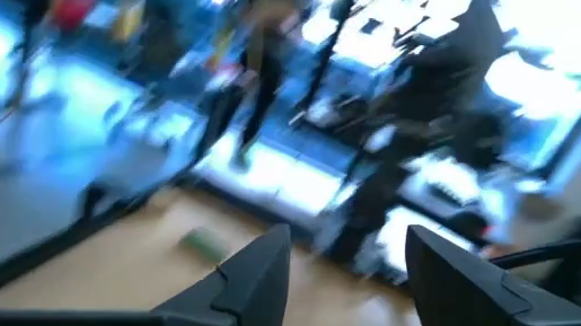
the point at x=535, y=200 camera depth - 3.01 meters.
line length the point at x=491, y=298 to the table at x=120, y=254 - 0.57 meters.
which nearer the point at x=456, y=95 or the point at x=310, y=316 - The point at x=456, y=95.
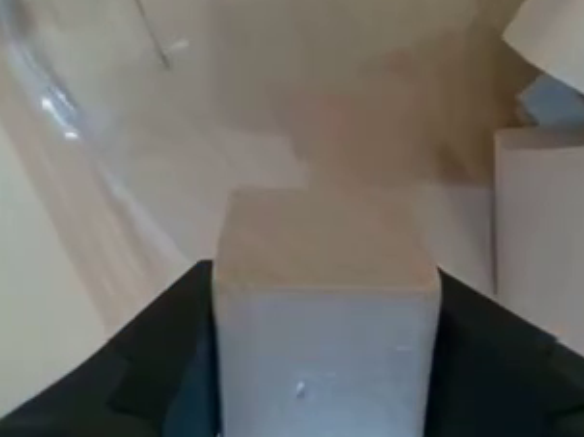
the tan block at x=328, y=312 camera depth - 0.08 meters.
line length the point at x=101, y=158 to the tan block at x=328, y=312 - 0.09 meters.
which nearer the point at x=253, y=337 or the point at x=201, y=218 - The point at x=253, y=337.
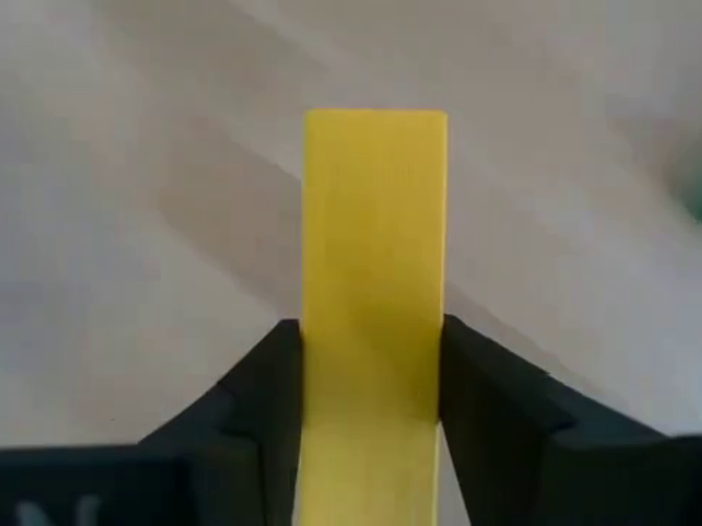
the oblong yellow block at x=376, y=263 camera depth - 0.09 meters.
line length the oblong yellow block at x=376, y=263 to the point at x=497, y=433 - 0.04 meters.
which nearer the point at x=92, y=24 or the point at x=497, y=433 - The point at x=497, y=433.
